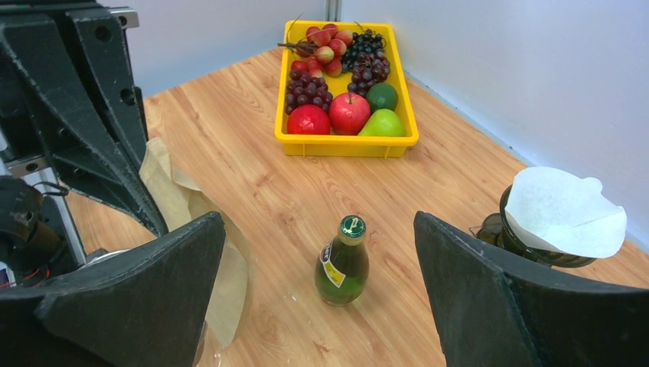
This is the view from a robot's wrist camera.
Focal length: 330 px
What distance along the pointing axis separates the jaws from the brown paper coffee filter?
0.5 in.
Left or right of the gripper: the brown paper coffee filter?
Left.
